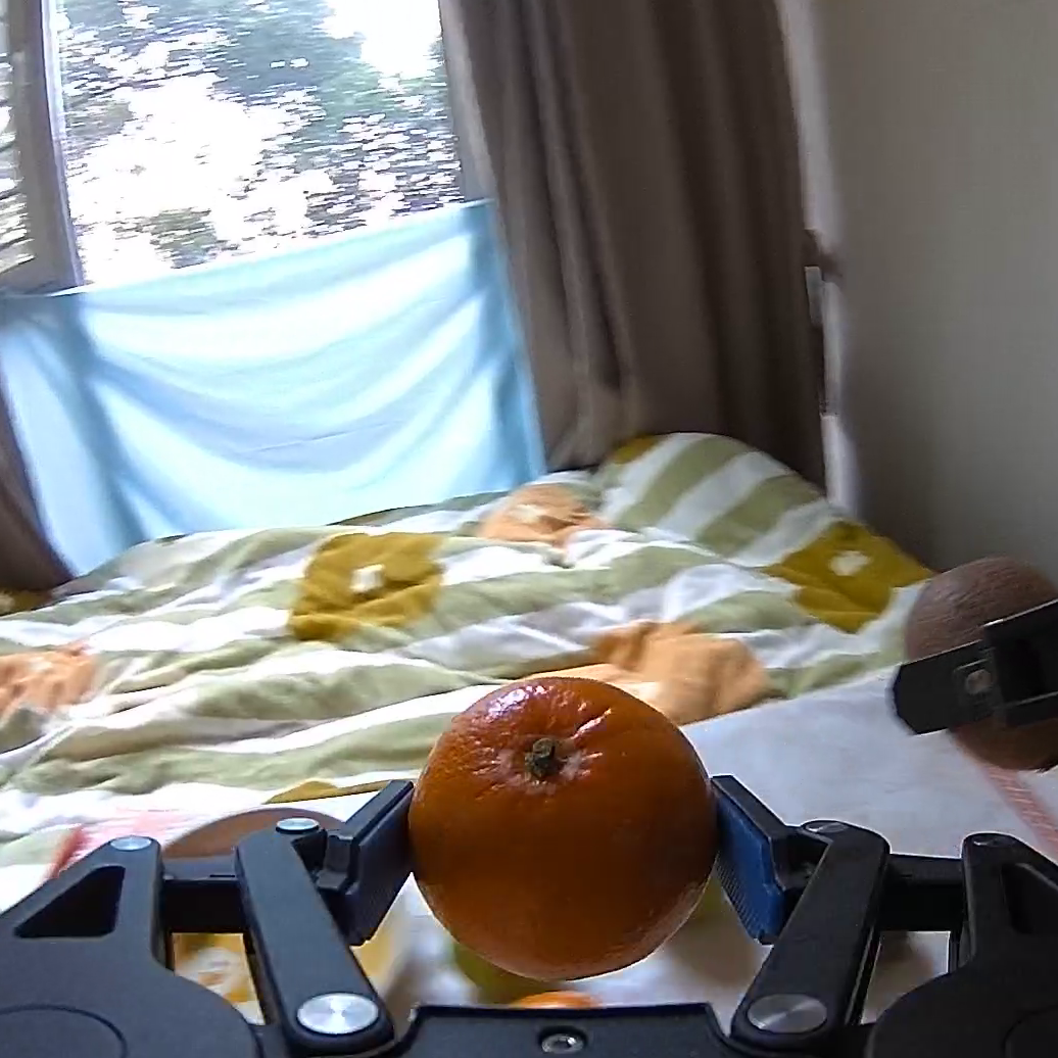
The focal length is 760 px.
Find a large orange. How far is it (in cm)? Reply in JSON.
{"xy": [565, 810], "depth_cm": 11.7}
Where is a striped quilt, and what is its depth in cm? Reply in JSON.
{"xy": [219, 672], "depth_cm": 99.5}
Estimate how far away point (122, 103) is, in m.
1.137
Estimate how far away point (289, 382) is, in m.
1.490
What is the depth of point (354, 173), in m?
1.341
